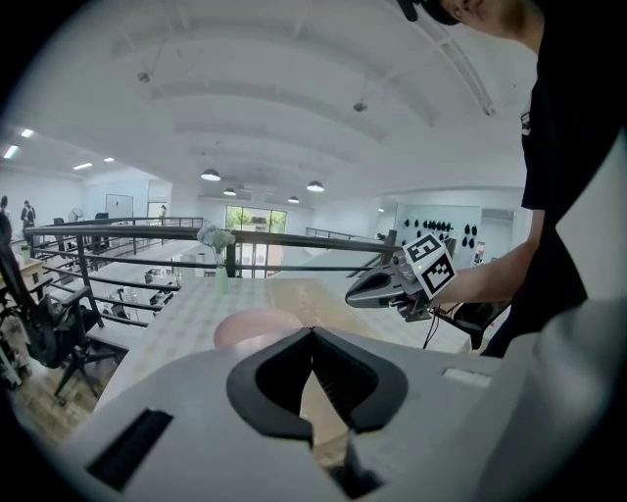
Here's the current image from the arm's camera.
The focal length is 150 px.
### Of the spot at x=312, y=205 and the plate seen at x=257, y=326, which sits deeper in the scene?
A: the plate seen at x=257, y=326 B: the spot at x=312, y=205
B

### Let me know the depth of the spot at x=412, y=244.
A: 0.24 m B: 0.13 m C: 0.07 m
A

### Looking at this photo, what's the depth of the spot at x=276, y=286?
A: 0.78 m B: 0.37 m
A

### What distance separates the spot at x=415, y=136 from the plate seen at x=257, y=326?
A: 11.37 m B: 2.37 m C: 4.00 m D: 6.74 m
C

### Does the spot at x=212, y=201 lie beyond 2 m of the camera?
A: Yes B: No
A

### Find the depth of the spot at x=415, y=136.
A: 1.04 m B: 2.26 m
B

